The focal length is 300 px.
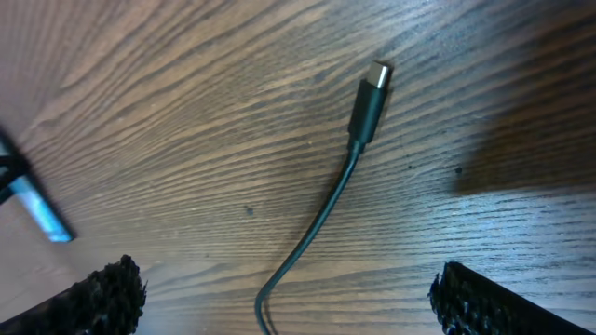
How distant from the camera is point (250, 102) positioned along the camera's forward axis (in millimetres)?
140

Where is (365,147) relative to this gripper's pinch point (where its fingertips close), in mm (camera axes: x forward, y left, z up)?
(26, -28, 42)

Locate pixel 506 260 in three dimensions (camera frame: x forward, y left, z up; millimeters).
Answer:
(114, -80, -36)

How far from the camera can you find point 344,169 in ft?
0.401

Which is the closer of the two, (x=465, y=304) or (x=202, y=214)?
(x=465, y=304)

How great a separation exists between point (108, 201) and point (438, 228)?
270 millimetres

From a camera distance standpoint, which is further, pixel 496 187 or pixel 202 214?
pixel 202 214

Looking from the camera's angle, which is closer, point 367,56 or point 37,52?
point 367,56

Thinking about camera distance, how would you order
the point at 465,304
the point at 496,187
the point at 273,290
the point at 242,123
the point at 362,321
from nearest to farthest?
the point at 465,304 < the point at 496,187 < the point at 242,123 < the point at 362,321 < the point at 273,290

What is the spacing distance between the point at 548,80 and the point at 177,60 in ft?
0.489

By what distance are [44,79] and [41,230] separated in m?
0.314

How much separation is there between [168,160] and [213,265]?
0.088m

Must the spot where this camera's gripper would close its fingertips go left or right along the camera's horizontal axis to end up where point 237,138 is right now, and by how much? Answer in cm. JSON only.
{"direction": "left", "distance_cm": 3.0}

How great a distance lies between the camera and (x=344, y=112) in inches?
4.69

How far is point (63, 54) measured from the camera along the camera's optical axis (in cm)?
19.8

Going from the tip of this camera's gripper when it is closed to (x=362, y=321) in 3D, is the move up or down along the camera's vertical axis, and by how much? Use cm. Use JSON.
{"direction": "down", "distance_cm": 5.4}

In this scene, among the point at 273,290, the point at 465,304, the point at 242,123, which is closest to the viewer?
the point at 465,304

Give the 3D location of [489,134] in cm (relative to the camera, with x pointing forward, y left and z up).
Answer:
(9.7, -6.3, 1.0)

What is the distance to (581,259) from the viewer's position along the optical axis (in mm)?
101

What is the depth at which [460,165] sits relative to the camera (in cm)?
10.6

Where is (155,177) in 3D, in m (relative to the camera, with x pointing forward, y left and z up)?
(0.211, 0.098, -0.008)

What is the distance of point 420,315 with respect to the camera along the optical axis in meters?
0.148

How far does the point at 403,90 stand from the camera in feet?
0.343

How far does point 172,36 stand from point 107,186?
0.172 metres

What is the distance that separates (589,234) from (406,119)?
6.8 centimetres

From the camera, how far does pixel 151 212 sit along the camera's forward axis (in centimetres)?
23.8

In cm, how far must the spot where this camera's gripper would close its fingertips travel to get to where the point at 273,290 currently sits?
11.9
